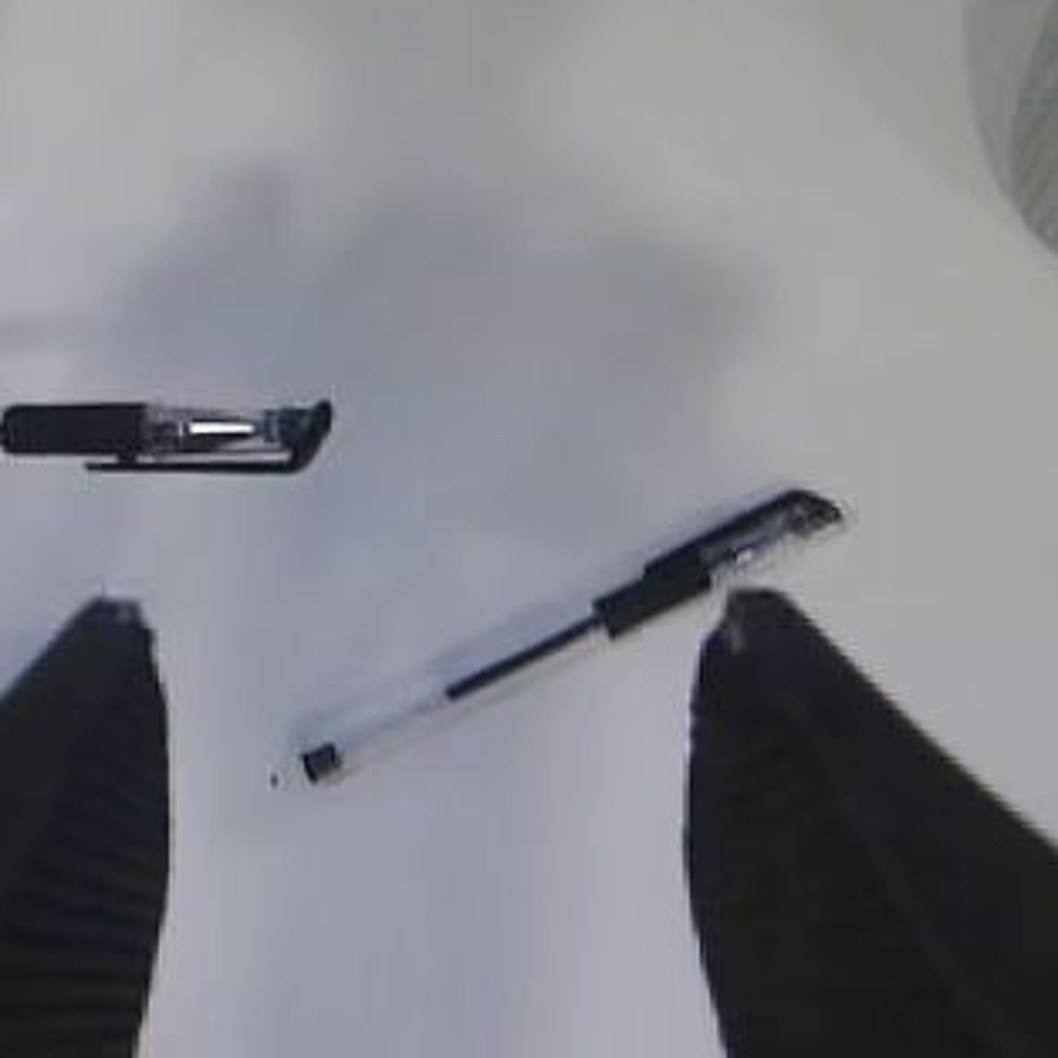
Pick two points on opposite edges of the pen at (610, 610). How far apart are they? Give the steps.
Actual size ≈ 15.0 cm
Endpoints: (302, 765), (828, 502)
Apparent size = √((828 - 302)² + (765 - 502)²) = 588 px
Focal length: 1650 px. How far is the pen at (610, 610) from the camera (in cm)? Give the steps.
Distance from the camera = focal length · actual size / apparent size = 1650 · 15.0 / 588 = 42.1 cm
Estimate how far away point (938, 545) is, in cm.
43.3
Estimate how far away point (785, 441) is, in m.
0.443
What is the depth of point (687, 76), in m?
0.479
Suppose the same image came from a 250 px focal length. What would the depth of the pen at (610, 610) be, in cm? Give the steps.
Distance from the camera = focal length · actual size / apparent size = 250 · 15.0 / 588 = 6.4 cm
